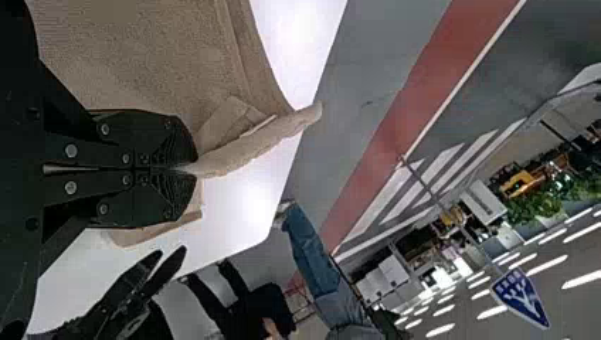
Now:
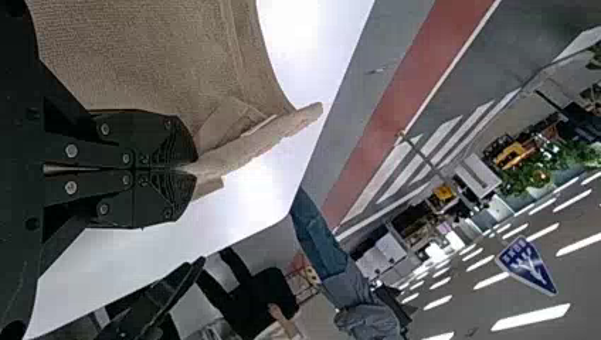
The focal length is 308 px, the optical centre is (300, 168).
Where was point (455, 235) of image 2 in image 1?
[463, 261]
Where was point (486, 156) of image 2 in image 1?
[493, 183]
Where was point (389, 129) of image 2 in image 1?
[389, 153]
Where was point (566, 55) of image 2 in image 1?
[571, 88]
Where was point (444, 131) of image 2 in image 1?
[445, 157]
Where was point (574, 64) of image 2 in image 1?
[581, 96]
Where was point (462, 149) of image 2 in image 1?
[466, 176]
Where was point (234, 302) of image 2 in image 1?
[233, 318]
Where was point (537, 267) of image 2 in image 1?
[532, 300]
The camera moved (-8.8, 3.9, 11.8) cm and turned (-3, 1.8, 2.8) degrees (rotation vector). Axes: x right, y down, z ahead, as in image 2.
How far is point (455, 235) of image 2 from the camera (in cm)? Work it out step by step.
Same point in image 1: (463, 261)
Lens distortion: small
Without the rotation = (463, 261) rotated by (3, -1.8, -2.8) degrees = (453, 235)
Parallax in x = 453 - 455 = -2 px, too small to triangulate
Depth by eye: about 987.4 cm
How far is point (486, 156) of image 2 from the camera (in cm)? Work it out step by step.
Same point in image 1: (493, 183)
Lens distortion: small
Without the rotation = (493, 183) rotated by (3, -1.8, -2.8) degrees = (480, 158)
Parallax in x = 480 - 486 = -6 px, too small to triangulate
Depth by eye: about 803.8 cm
